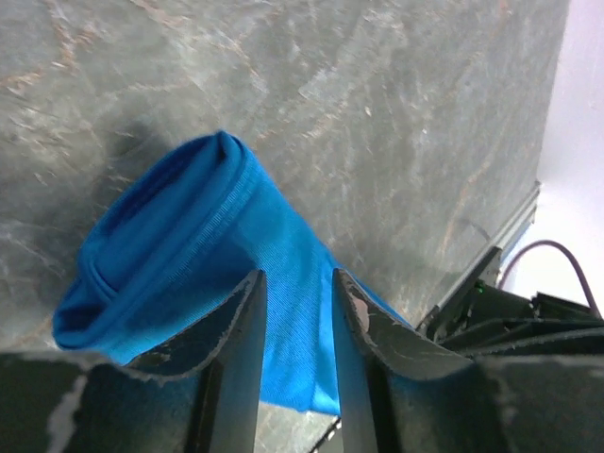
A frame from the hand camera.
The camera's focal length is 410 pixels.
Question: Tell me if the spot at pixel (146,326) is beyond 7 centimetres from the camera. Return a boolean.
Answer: true

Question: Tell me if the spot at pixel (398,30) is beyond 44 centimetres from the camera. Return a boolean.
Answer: false

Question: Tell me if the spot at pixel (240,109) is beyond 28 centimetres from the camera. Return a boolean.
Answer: false

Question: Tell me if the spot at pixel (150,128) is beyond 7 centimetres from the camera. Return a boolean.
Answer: true

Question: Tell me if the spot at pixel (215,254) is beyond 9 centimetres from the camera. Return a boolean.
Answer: true

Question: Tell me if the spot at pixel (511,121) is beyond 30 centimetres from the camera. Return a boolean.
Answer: true

